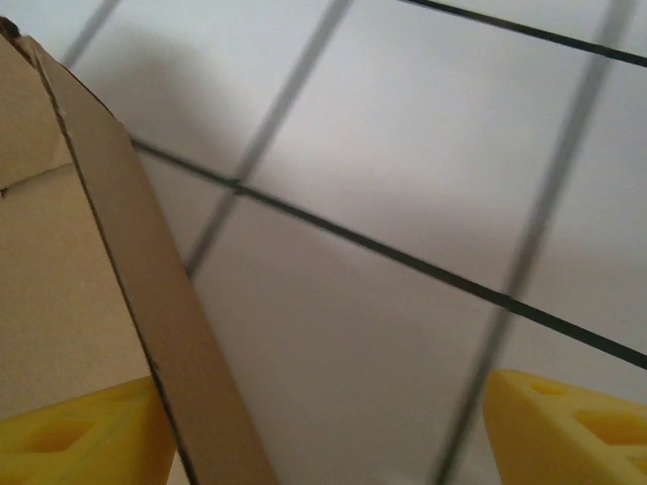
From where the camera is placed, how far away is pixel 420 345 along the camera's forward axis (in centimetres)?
12.3

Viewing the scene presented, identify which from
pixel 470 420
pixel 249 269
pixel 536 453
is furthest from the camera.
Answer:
pixel 249 269

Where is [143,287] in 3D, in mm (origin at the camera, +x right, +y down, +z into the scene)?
(-44, 10, 96)

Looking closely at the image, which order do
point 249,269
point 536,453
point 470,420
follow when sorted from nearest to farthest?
point 536,453 < point 470,420 < point 249,269

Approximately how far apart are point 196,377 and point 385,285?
63 millimetres

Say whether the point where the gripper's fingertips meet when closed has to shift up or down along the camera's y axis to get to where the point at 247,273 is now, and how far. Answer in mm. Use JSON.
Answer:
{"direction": "up", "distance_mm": 25}

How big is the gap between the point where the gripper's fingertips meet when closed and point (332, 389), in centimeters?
3.1

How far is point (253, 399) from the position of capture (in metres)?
0.125

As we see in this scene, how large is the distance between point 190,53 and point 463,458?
17.8 cm

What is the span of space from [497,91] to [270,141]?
0.085m

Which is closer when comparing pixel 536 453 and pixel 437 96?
pixel 536 453

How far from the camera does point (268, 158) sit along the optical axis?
0.483 ft

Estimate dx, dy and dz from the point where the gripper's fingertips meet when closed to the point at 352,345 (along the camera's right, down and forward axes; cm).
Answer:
(0.7, -0.3, 3.3)

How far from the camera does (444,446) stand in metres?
0.115

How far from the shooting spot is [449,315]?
12.4cm

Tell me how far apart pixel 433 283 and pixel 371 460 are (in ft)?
0.184

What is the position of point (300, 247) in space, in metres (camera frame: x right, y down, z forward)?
(-0.008, 0.000, 0.136)

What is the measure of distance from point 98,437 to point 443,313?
0.096 metres

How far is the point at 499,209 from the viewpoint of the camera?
0.432 ft

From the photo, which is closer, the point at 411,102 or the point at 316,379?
the point at 316,379

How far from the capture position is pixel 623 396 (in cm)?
11.3

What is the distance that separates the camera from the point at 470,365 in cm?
12.0

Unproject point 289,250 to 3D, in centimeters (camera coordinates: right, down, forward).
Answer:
(-1.1, 0.1, 13.7)

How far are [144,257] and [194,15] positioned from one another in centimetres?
12.1

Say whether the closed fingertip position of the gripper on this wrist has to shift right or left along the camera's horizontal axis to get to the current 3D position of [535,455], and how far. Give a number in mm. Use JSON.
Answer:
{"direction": "right", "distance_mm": 36}

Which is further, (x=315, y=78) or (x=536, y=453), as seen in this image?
(x=315, y=78)

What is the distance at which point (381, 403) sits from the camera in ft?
0.394
